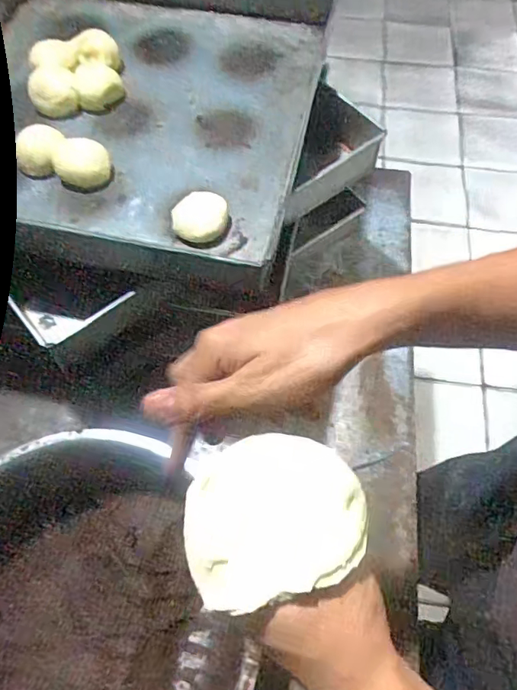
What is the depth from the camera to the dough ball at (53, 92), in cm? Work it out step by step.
Edge pixels: (53, 65), (53, 119)
True size across the view ≈ 6.6 cm
Apparent size = 119 − 65 = 54 px
Focal length ≈ 530 px
Distance = focal length × true size / apparent size = 530 × 6.6 / 54 = 64.8 cm
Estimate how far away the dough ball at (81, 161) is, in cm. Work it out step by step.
Edge pixels: (52, 164), (111, 164)
True size across the view ≈ 6.7 cm
Apparent size = 111 − 52 = 59 px
Distance = focal length × true size / apparent size = 530 × 6.7 / 59 = 60.2 cm
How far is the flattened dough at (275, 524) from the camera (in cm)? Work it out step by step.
Edge pixels: (183, 524), (368, 524)
True size across the view ≈ 8.9 cm
Apparent size = 368 − 183 = 185 px
Distance = focal length × true size / apparent size = 530 × 8.9 / 185 = 25.5 cm
